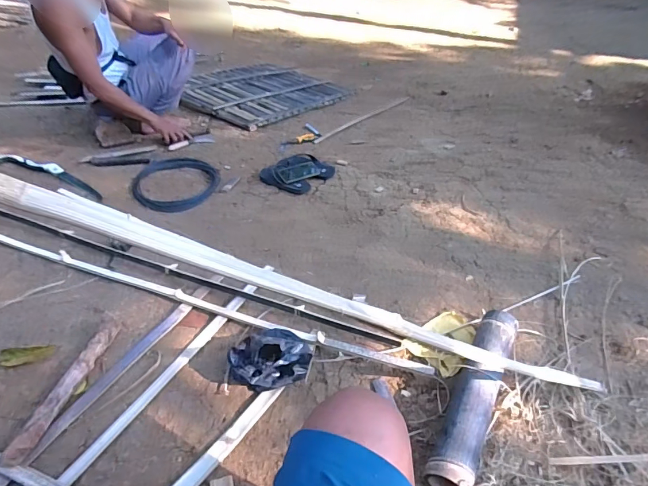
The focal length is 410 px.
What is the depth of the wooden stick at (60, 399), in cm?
96.9
